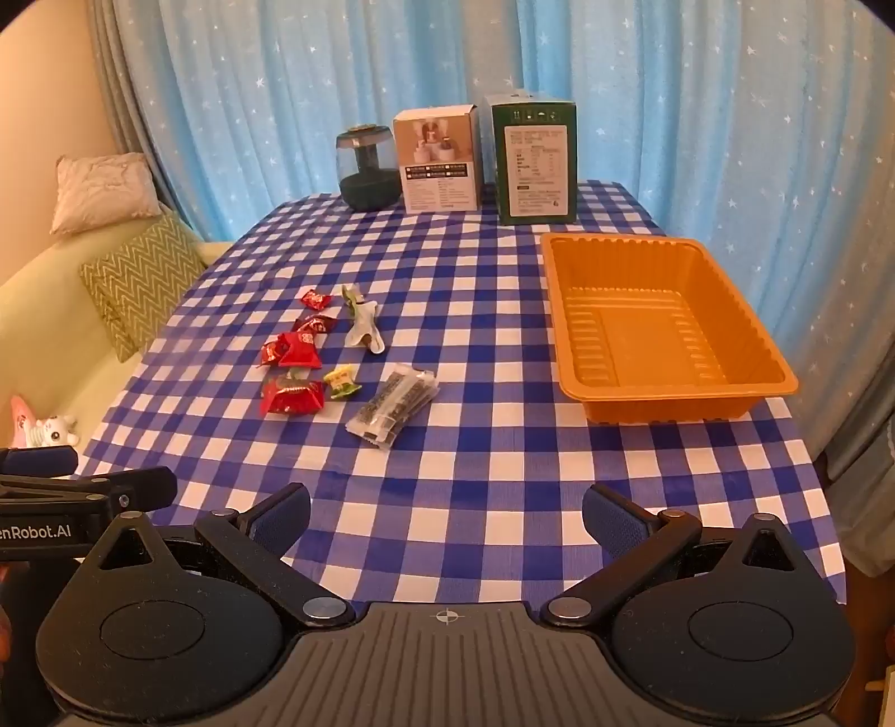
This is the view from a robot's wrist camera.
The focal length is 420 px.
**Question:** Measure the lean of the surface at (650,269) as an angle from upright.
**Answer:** 16 deg

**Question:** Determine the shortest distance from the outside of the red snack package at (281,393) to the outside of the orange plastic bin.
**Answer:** 8.4 inches

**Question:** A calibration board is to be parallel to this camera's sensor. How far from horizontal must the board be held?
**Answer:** 48 deg

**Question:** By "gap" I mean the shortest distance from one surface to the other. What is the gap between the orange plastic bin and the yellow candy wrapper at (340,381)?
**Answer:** 7.3 inches

